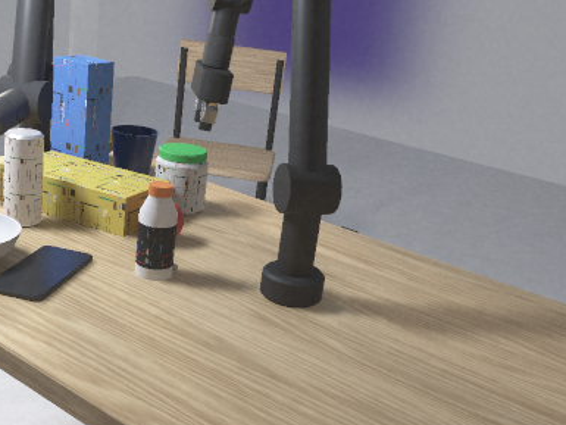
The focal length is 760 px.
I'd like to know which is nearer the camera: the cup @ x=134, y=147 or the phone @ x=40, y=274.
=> That's the phone.
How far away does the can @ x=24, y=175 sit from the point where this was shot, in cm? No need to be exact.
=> 103 cm.
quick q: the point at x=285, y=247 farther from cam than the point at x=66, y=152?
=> no
